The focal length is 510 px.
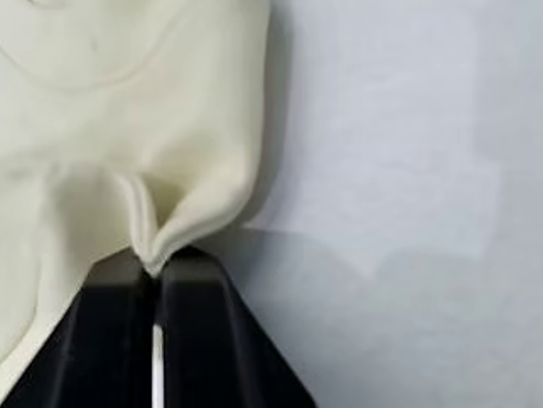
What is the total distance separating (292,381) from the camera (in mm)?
64

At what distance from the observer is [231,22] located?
0.339 feet

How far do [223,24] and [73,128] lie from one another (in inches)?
1.89

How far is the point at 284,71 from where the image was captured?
0.105m

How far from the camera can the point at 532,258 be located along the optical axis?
0.262 feet

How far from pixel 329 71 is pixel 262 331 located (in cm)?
5.6

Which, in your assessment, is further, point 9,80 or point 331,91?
point 9,80

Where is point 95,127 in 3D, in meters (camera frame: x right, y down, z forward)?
(-0.042, -0.018, 0.119)

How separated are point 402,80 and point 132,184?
5.3 cm

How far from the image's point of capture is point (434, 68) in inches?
3.72

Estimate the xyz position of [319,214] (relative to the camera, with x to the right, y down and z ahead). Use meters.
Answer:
(0.009, 0.002, 0.096)

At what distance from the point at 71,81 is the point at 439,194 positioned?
0.312ft

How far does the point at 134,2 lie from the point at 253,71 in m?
0.045

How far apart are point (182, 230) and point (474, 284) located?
4.7 centimetres

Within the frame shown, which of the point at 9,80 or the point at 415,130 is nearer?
the point at 415,130

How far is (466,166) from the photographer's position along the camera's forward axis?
0.087 metres

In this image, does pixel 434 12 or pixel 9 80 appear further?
pixel 9 80

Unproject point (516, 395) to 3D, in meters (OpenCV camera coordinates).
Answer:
(0.034, 0.027, 0.076)

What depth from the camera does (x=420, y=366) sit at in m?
0.082

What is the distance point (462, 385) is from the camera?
7.9cm

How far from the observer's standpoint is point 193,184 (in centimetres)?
9.6
